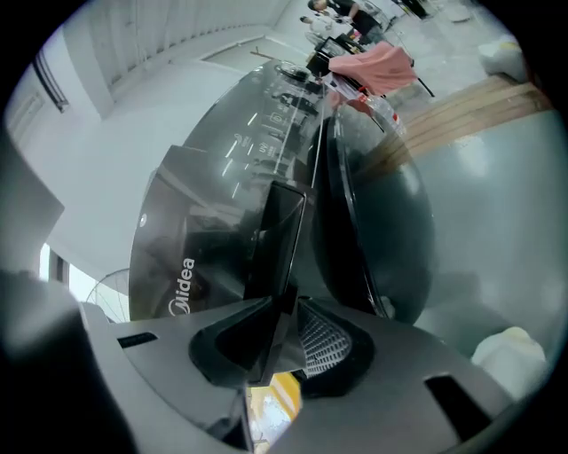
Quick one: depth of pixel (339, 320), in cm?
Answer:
6.7 centimeters
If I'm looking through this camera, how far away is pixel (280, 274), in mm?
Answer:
114 millimeters
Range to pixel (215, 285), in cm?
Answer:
10.3 centimeters
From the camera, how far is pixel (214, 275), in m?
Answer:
0.104 meters
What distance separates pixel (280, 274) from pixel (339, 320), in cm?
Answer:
6.1 centimeters
